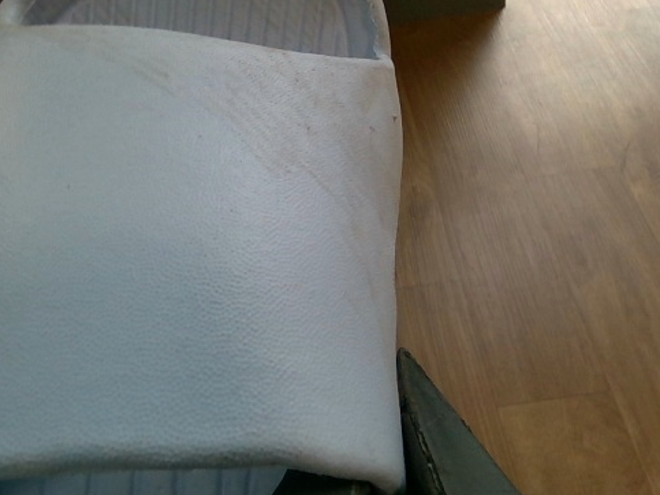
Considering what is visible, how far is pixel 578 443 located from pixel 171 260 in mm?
506

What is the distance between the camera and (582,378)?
51.1 cm

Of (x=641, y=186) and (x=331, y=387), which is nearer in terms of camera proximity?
(x=331, y=387)

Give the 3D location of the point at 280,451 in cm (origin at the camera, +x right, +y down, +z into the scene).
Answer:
(-0.6, 2.3, 6.2)

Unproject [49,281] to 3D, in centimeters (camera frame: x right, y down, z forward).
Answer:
(-3.6, 0.4, 6.9)

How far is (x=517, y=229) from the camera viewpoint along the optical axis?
607 millimetres

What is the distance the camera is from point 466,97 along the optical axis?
2.340ft

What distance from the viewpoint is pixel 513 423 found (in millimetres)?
493

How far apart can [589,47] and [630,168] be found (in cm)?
21.7

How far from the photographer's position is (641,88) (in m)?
0.703

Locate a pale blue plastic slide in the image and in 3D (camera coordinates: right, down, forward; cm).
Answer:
[157,267], at (-2.2, 0.3, 7.0)

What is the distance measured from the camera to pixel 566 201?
62.0 centimetres

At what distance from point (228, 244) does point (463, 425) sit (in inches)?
1.58

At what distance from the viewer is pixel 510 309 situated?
0.555 meters

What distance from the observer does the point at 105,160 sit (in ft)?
0.255

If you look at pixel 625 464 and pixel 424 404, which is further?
pixel 625 464

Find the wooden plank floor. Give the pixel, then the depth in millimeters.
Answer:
(580, 213), 611 millimeters

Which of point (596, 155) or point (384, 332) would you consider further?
point (596, 155)

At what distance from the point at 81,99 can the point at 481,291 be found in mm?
527
